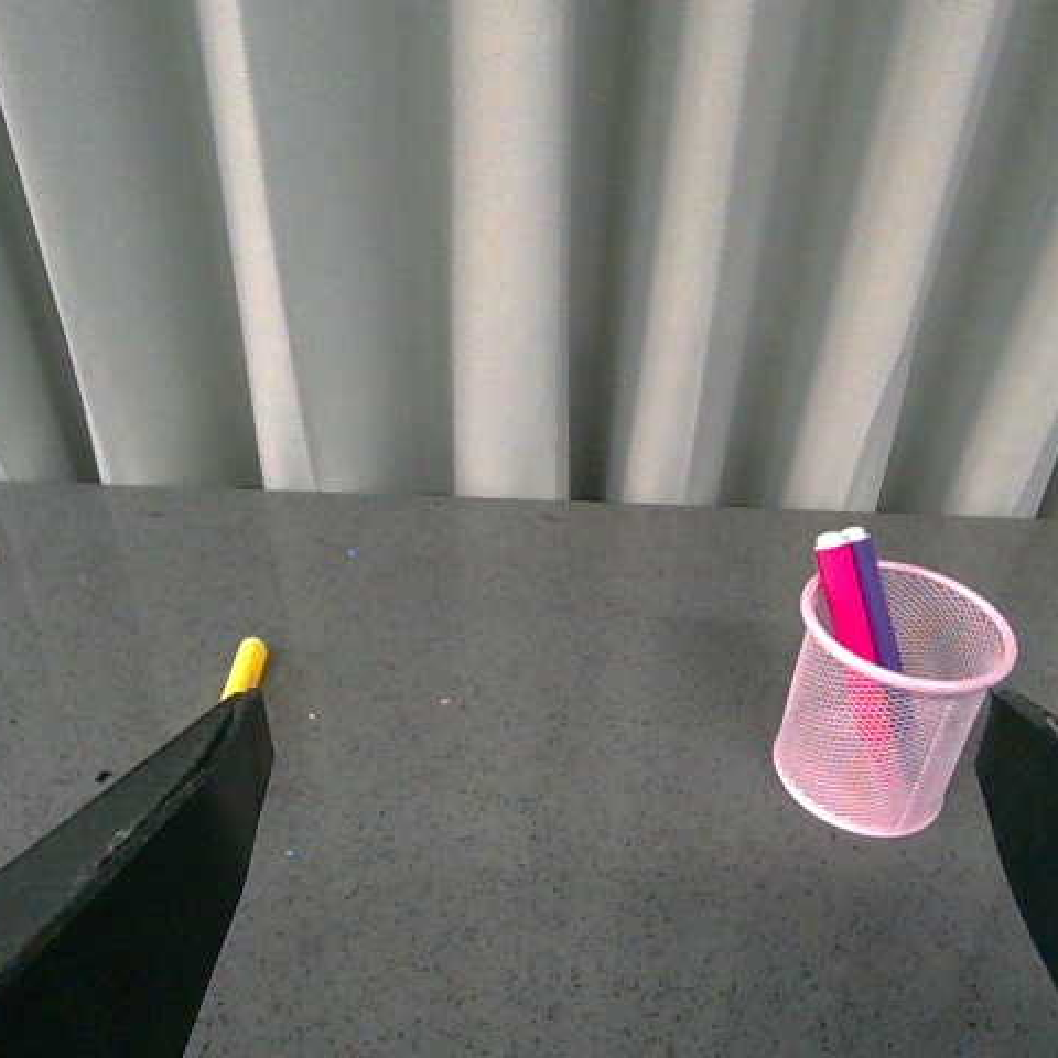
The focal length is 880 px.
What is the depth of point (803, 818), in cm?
41.2
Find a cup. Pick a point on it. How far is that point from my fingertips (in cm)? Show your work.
Where the fingertips would meet: at (612, 728), depth: about 10.2 cm
Cup: at (893, 702), depth: about 36.0 cm
Forward = object depth - fingertip depth = 36.0 - 10.2 = 25.8 cm
Right of the fingertips: about 13.8 cm
Down from the fingertips: about 4.4 cm
Distance = sqrt(forward^2 + right^2 + down^2) = sqrt(25.8^2 + 13.8^2 + 4.4^2) = 29.6 cm
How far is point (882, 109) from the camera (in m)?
0.53
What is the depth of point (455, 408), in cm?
65.7
